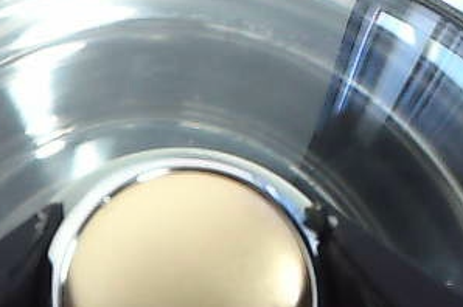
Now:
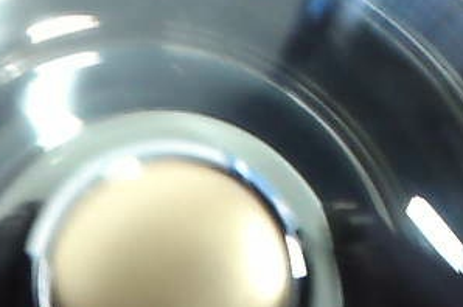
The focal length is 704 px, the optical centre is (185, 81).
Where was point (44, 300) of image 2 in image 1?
moved
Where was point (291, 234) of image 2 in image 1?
moved
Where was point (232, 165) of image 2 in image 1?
moved
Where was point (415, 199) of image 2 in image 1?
hidden
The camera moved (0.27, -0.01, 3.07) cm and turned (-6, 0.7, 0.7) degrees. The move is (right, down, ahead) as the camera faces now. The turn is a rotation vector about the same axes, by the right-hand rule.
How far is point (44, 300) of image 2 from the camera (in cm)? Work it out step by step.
Match in image 1: it moved, so can't triangulate
Depth ≈ 10.6 cm
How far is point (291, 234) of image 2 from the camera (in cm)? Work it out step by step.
Match in image 1: it moved, so can't triangulate
Depth ≈ 11.0 cm
